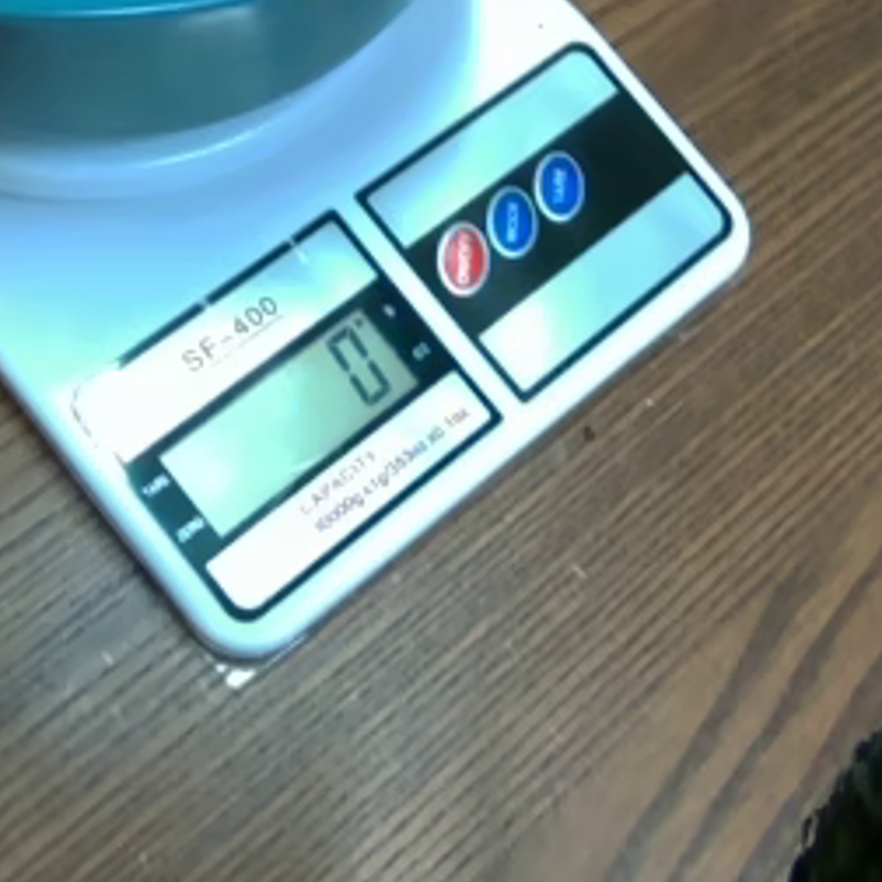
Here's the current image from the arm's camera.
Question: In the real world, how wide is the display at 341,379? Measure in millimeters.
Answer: 20 mm

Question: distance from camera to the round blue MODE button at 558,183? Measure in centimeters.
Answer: 24.5 cm

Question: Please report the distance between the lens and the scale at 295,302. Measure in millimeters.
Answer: 230 mm

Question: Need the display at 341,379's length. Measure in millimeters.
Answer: 51 mm

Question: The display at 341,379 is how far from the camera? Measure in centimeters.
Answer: 22.7 cm

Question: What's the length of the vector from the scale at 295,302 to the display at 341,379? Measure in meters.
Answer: 0.018 m

